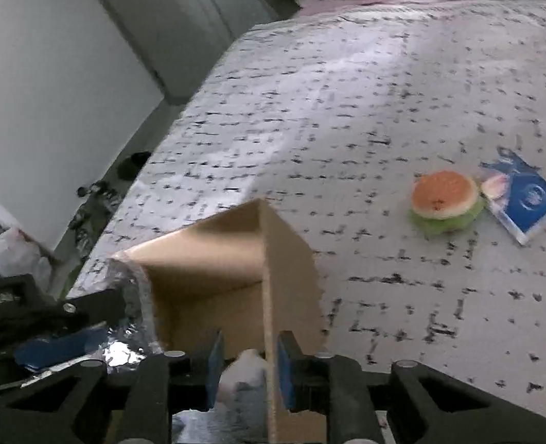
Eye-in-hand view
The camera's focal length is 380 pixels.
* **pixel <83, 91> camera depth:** 137 centimetres
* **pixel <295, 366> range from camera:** 10 centimetres
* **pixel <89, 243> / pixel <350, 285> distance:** 116 centimetres
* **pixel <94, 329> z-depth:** 17 centimetres
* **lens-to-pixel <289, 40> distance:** 64 centimetres
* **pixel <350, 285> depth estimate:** 31 centimetres
